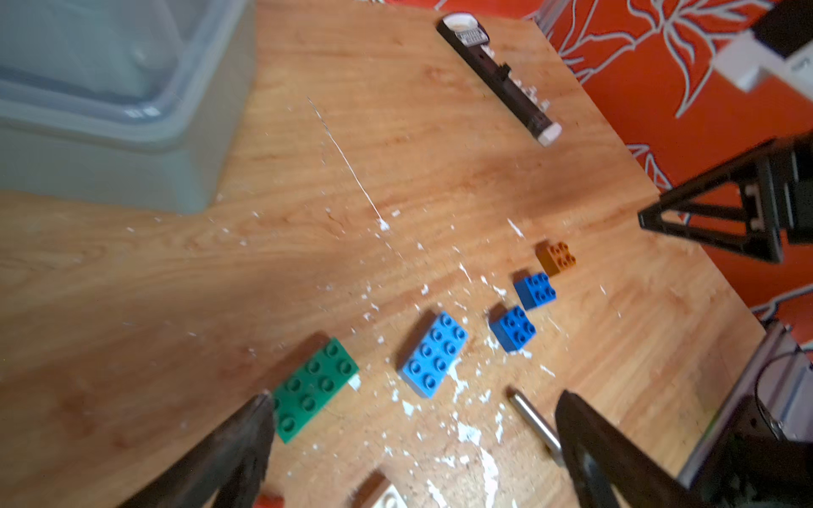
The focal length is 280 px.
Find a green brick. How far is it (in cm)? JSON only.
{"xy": [306, 392], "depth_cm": 20.1}
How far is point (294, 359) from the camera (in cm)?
22.5
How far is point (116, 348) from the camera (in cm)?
19.2
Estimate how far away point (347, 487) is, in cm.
20.4
